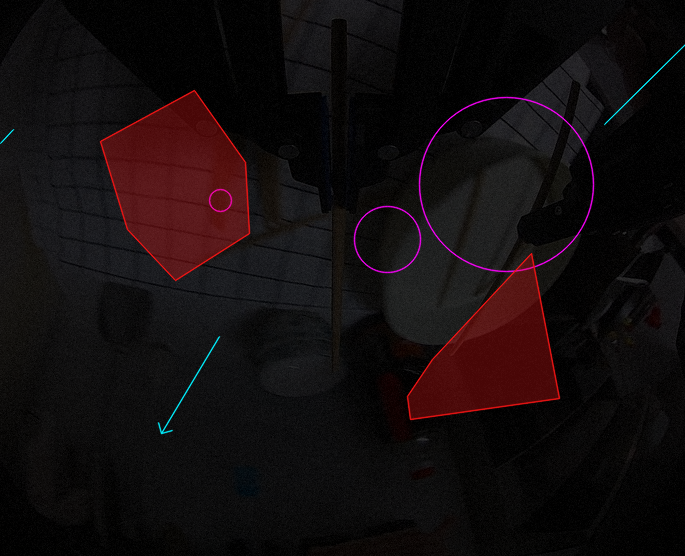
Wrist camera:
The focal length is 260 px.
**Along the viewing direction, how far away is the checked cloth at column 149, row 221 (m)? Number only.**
0.237

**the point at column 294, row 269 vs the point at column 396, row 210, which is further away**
point at column 294, row 269

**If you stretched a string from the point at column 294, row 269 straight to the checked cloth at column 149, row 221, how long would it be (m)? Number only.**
0.185

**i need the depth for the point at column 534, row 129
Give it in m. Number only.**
0.219

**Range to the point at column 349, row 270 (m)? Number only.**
0.327

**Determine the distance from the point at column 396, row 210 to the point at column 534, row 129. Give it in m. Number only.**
0.209

